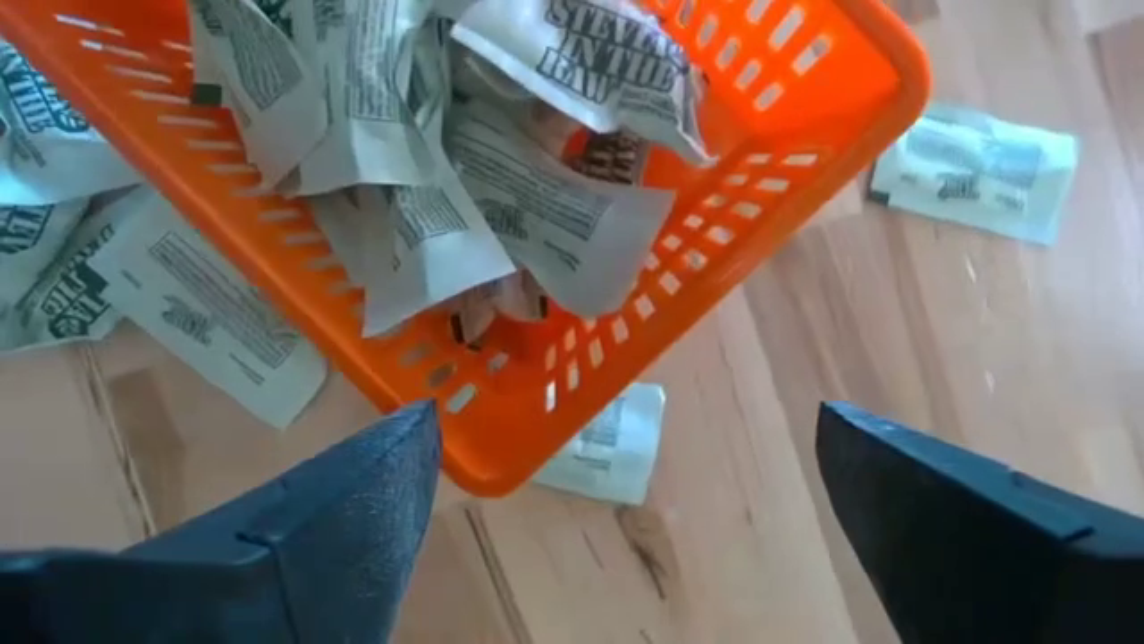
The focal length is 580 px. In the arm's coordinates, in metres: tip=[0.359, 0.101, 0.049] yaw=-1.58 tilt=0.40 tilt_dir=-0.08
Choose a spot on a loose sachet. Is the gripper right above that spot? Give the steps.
Loose sachet: at (608, 439)
Spot straight below the gripper: (613, 398)
Gap right in the picture ≈ -0.001 m
Gap up in the picture ≈ -0.012 m
Picture right, in the arm's axes = (cos(yaw), sin(yaw)) = (cos(-1.58), sin(-1.58)) = (-0.009, -1.000)
Picture up, in the arm's axes = (-sin(yaw), cos(yaw)) = (1.000, -0.009)
Move = gap right * picture right + gap up * picture up = -0.001 * (-0.009, -1.000) + (-0.012) * (1.000, -0.009) = (-0.012, 0.001) m
Target = tip + move = (0.359, 0.101) + (-0.012, 0.001) = (0.347, 0.102) m
Distance to move = sqrt((-0.012)^2 + 0.001^2) = 0.012 m
Lined up (within 0.02 m)? 0.012 < 0.02, so yes
